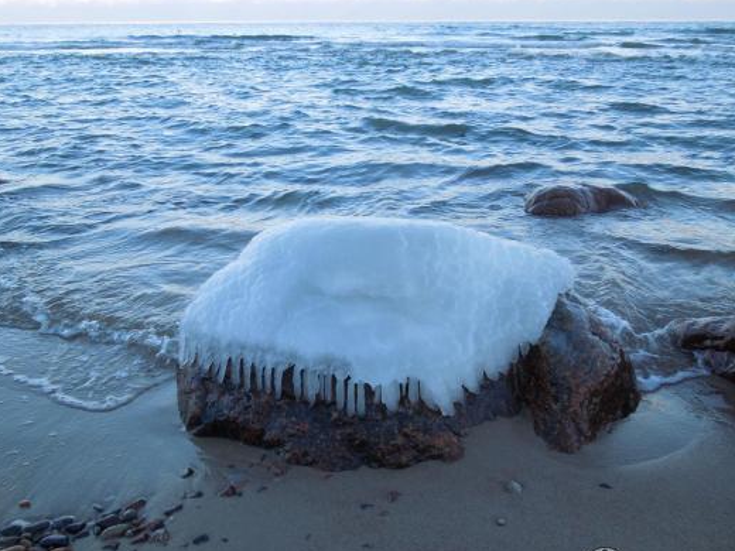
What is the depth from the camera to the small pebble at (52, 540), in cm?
215.3
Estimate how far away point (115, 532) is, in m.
2.208
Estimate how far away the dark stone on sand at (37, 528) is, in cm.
223.2
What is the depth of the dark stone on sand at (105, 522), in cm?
226.7
